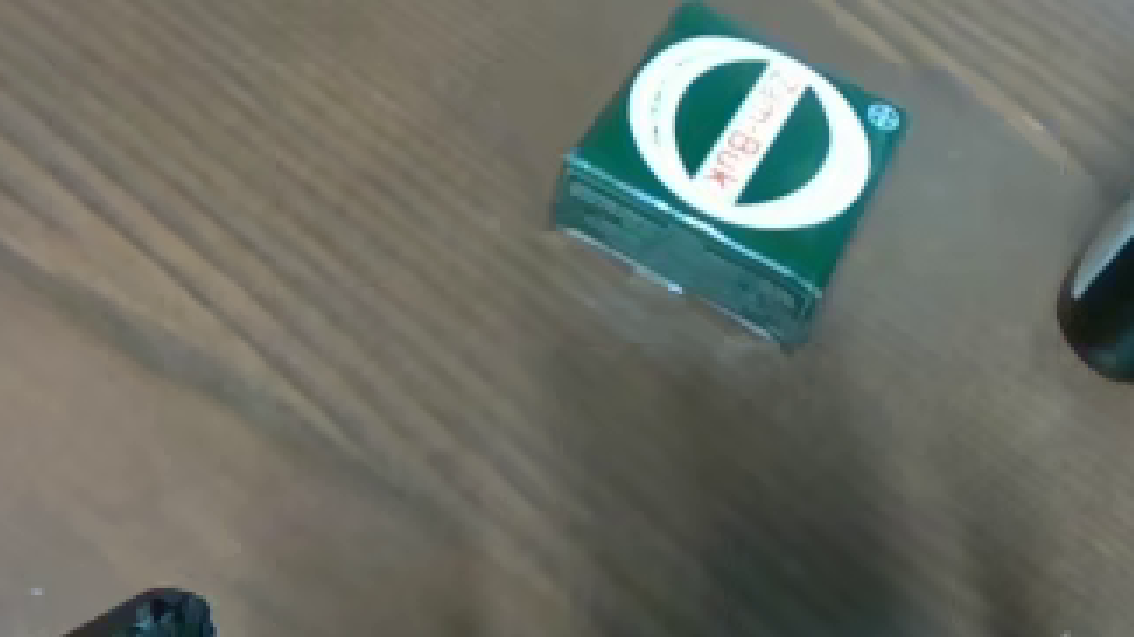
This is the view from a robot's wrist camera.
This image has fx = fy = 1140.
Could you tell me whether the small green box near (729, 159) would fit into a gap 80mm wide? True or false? True.
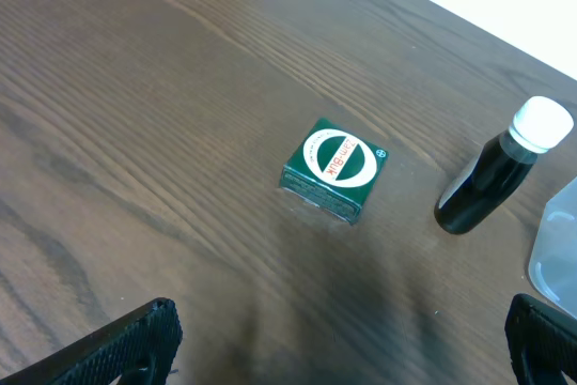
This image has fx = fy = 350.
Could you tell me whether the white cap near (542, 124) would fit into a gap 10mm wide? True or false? False.
